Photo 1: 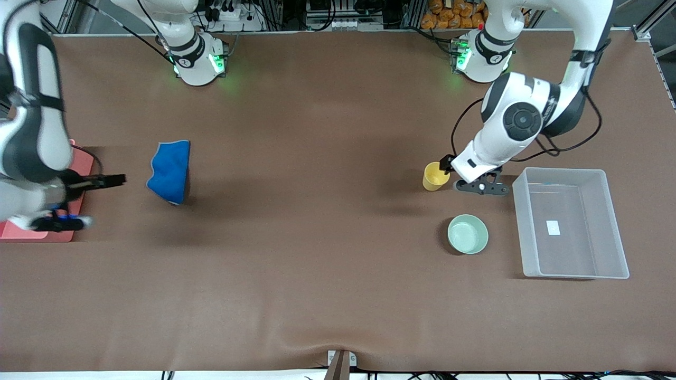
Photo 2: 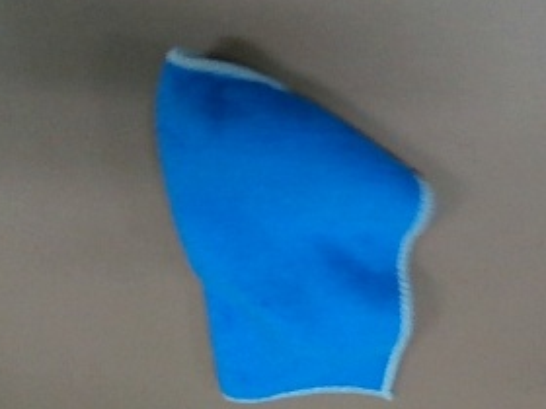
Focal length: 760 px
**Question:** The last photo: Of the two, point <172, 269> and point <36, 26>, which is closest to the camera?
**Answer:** point <36, 26>

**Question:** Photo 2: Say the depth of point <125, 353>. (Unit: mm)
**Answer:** about 473 mm

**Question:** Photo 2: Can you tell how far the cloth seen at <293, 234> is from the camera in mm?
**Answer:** about 383 mm

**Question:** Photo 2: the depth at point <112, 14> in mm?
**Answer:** about 343 mm

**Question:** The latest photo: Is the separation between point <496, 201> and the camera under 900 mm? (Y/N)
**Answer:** Y

